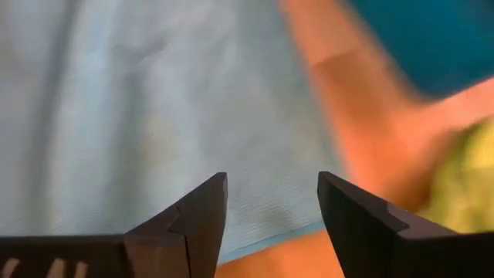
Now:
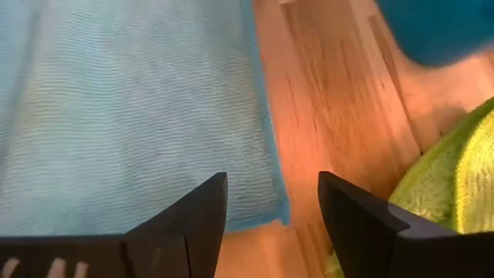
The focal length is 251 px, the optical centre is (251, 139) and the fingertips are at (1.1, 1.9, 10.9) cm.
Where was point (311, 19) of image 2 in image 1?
[337, 75]
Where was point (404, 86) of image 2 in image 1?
[410, 119]
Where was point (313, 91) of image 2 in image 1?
[348, 128]
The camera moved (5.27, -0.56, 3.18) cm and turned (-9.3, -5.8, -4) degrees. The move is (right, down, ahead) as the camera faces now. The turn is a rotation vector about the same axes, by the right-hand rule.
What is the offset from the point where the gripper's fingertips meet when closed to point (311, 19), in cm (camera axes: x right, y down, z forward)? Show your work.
Match in image 1: (337, 75)
Lens distortion: small
Without the rotation = (337, 75) rotated by (9.3, 5.8, 4) degrees = (379, 33)
Disparity in x = 379 − 311 = 68 px
Pixels from centre = 379 − 251 = 128 px
Depth = (focal length × move right − pixels from centre × move ahead) / disparity = (251 × 5.27 − 128 × 3.18) / 68 = (1322.77 − 407.04) / 68 = 915.73 / 68 = 13.5 cm
Right of the camera = (x − centre x) × depth / focal length = (311 − 251) × 13.5 / 251 = 3.2 cm
Down from the camera = (y − centre y) × depth / focal length = (19 − 139) × 13.5 / 251 = -6.5 cm
From the fingertips = (right, down, depth) − fingertips = (3.2, -6.5, 13.5) − (1.1, 1.9, 10.9) = (2.1, -8.4, 2.6) cm
If I closed now, would that point be between the fingertips? no
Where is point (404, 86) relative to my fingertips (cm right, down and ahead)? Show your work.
Match in image 1: (410, 119)
Lens distortion: small
Without the rotation = (410, 119) rotated by (9.3, 5.8, 4) degrees = (455, 87)
Disparity in x = 455 − 404 = 51 px
Pixels from centre = 455 − 251 = 204 px
Depth = (focal length × move right − pixels from centre × move ahead) / disparity = (251 × 5.27 − 204 × 3.18) / 51 = (1322.77 − 648.72) / 51 = 674.05 / 51 = 13.2 cm
Right of the camera = (x − centre x) × depth / focal length = (404 − 251) × 13.2 / 251 = 8.0 cm
Down from the camera = (y − centre y) × depth / focal length = (86 − 139) × 13.2 / 251 = -2.8 cm
From the fingertips = (right, down, depth) − fingertips = (8.0, -2.8, 13.2) − (1.1, 1.9, 10.9) = (6.9, -4.7, 2.3) cm
If I closed now, would that point be between the fingertips? no
